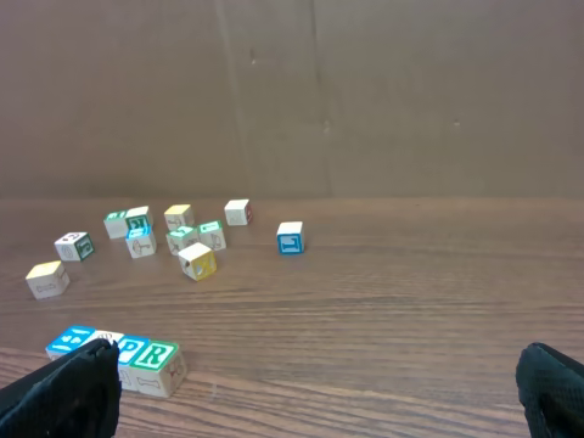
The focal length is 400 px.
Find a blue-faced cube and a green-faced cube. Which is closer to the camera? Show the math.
Blue-faced cube: pixel (291, 229), depth ≈ 49.4 cm
Green-faced cube: pixel (158, 369), depth ≈ 30.5 cm
Depths: 30.5 < 49.4
Closer to the camera: green-faced cube
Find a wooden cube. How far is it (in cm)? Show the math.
Pixel: (196, 256)
Endpoints: (191, 245), (204, 276)
Apparent size = sqrt((204 - 191)^2 + (276 - 245)^2) = 34 px
True size ≈ 4.1 cm
Depth = focal length * true size / apparent size = 400 * 4.1 / 34 = 48.2 cm
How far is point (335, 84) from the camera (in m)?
0.575
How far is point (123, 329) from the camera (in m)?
0.400
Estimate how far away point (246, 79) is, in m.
0.604
